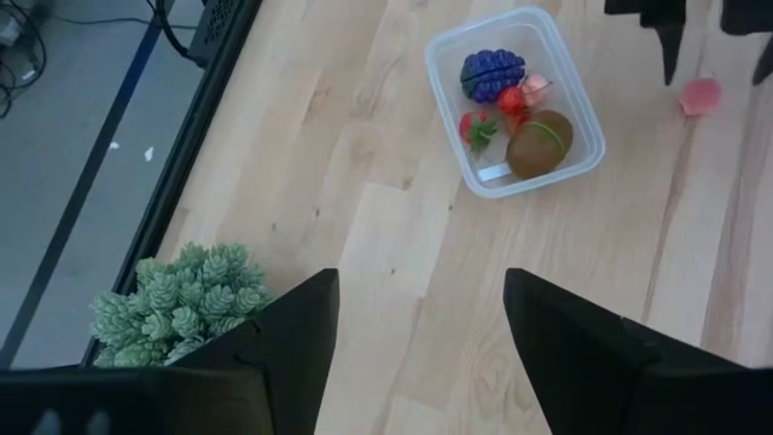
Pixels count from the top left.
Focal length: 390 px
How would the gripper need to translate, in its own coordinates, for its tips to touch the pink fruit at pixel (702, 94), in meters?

0.273 metres to the right, 0.043 metres up and 0.274 metres forward to reach the pink fruit at pixel (702, 94).

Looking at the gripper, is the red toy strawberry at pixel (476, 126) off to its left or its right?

I'm going with right.

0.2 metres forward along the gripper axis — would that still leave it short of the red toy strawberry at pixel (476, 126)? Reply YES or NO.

YES

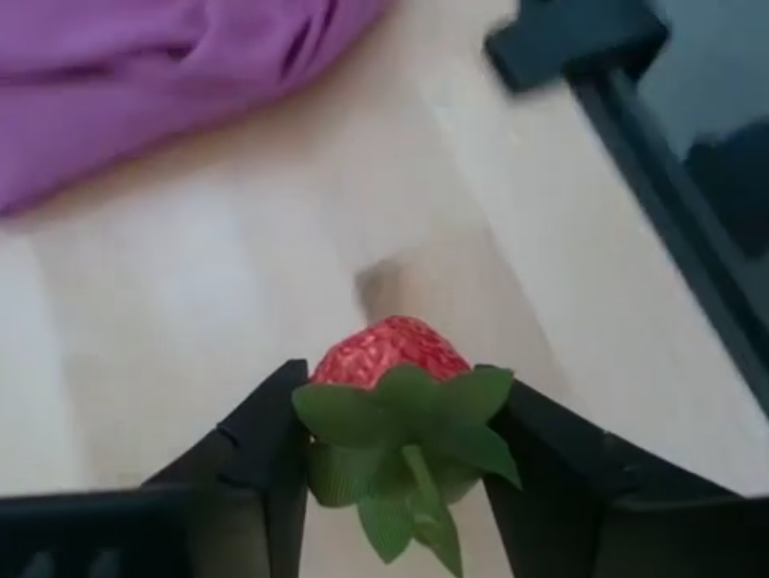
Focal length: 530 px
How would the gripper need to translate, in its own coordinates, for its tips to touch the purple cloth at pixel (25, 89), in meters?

0.116 metres to the left, 0.061 metres up and 0.084 metres forward to reach the purple cloth at pixel (25, 89).

